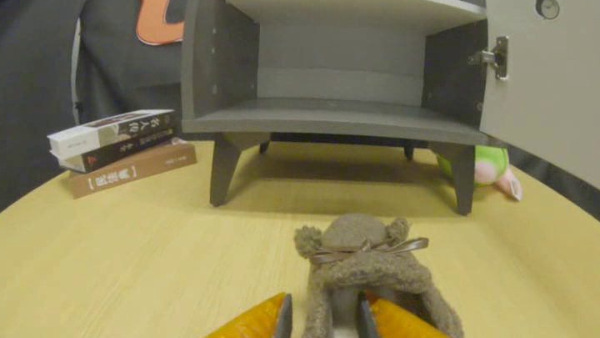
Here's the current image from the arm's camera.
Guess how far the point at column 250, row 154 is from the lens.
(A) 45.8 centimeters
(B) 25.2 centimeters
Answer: B
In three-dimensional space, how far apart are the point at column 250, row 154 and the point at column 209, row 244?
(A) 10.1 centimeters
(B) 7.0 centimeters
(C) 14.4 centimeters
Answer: C
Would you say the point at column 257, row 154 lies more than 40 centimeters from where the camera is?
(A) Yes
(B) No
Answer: B
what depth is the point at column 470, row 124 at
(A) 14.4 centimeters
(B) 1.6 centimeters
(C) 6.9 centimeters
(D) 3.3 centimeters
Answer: A
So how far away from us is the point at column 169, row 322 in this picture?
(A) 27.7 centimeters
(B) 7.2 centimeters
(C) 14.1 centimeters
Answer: B
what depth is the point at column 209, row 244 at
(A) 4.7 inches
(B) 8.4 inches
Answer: A
